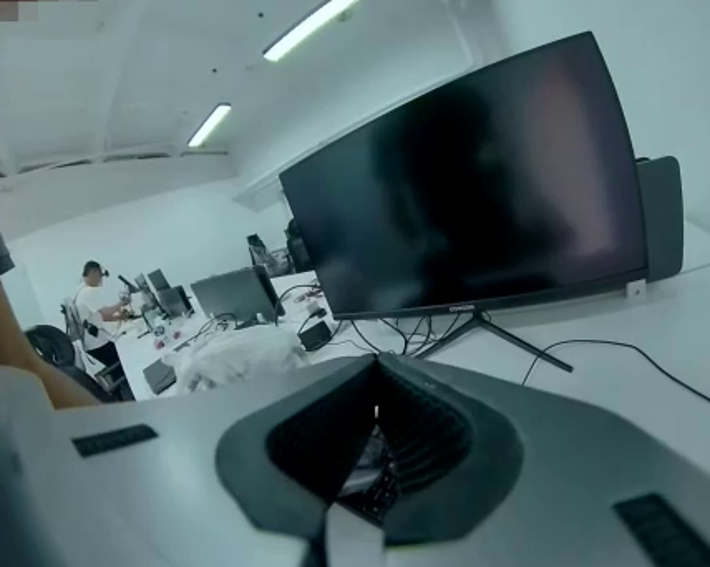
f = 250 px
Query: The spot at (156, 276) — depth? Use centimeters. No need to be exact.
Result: Roughly 244 cm
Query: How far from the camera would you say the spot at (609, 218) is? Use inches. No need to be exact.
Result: Roughly 9 in
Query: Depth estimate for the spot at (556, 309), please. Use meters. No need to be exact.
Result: Roughly 0.44 m
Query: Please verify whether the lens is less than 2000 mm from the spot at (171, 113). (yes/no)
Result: No
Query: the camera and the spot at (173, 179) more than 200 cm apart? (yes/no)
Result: Yes
